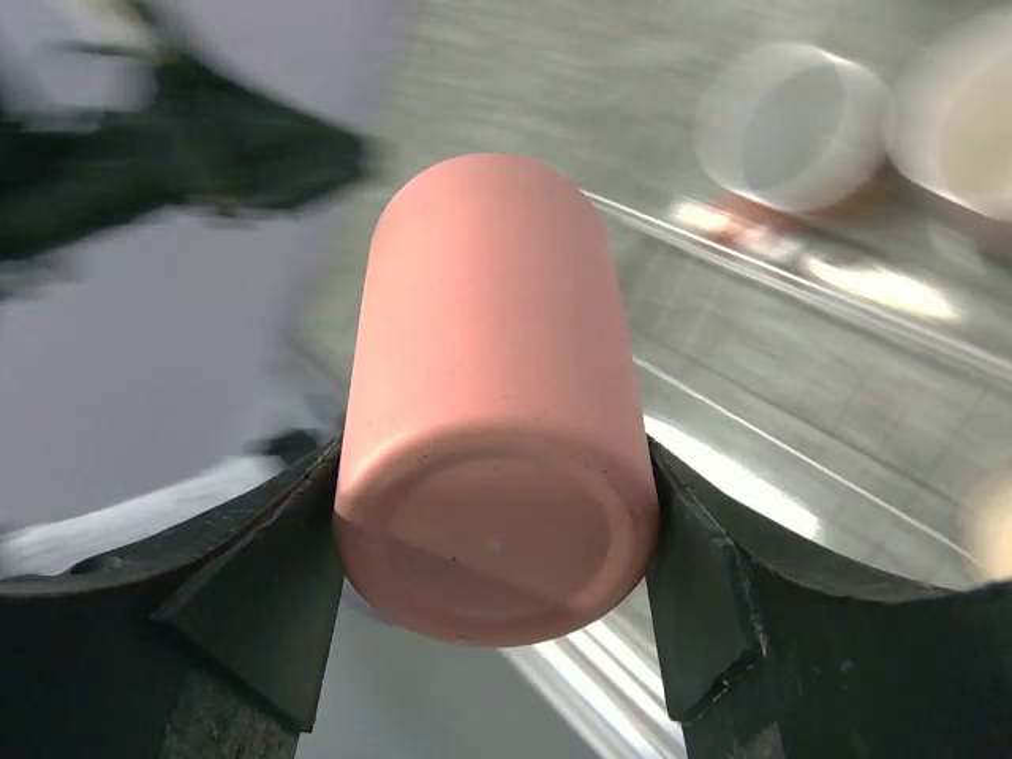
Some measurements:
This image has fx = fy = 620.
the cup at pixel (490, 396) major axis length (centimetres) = 12.1
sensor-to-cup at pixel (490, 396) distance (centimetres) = 10.7
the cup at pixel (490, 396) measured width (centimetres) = 5.8
